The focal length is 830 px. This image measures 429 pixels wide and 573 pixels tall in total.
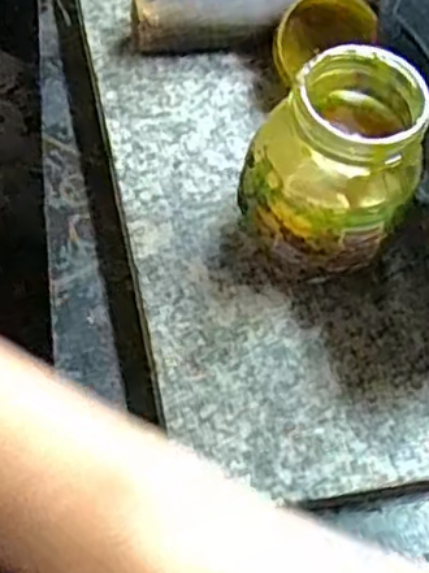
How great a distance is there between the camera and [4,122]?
1.32m

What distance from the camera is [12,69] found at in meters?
1.34

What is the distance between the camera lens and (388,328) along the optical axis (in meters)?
0.37

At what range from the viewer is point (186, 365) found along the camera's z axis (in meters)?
0.35

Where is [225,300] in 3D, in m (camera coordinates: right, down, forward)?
(0.004, 0.006, 0.367)

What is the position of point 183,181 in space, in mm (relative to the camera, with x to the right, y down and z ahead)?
(-15, -51, 394)

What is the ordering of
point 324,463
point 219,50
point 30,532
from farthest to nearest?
point 219,50 > point 324,463 > point 30,532

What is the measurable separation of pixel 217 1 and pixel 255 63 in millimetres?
37

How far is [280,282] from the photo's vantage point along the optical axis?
0.37 m

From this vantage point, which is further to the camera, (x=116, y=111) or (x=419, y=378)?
(x=116, y=111)

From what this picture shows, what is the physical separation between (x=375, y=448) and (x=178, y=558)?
138mm

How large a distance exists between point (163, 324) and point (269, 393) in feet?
0.17

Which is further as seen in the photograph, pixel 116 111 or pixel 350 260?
pixel 116 111

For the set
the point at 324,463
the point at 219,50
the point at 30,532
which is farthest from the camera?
the point at 219,50

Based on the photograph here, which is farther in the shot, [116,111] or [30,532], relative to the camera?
[116,111]

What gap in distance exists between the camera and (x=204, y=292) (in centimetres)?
36.7

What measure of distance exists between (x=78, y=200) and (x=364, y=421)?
6.81 inches

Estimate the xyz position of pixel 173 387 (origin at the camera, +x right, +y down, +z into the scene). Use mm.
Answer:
(-17, 42, 343)

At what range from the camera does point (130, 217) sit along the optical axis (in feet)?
1.25

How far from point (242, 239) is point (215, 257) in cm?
1.6

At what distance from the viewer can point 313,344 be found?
0.36m

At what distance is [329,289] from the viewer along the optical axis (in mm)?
374

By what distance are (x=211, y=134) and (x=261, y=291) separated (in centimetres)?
9.1
